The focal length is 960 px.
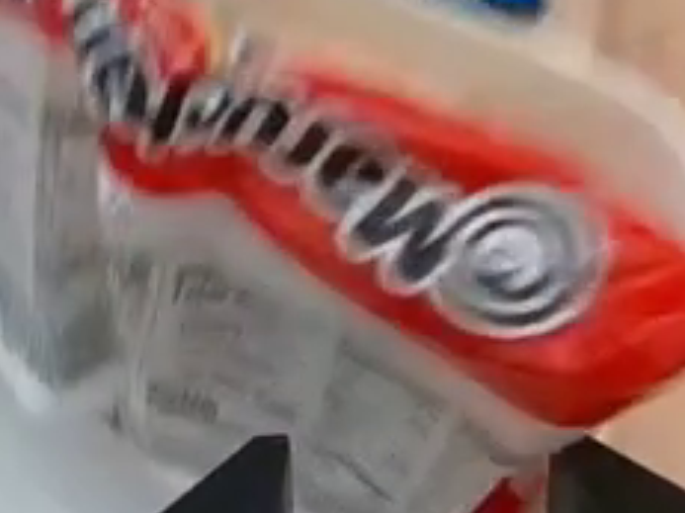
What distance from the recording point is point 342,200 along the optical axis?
0.094 metres

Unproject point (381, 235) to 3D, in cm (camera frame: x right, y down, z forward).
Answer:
(0.4, -0.2, 9.3)

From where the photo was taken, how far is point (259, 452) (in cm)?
9.9

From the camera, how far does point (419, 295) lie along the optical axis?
0.306 feet

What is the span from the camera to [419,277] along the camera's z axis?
93 millimetres

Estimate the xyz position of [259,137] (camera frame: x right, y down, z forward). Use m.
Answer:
(-0.008, -0.011, 0.094)

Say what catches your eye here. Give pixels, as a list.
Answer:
- red-and-silver Maruchan packet [200,238]

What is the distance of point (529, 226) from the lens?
0.290 ft

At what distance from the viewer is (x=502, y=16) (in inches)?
10.29

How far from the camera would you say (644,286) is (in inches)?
3.50

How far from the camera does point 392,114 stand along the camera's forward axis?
0.091 m
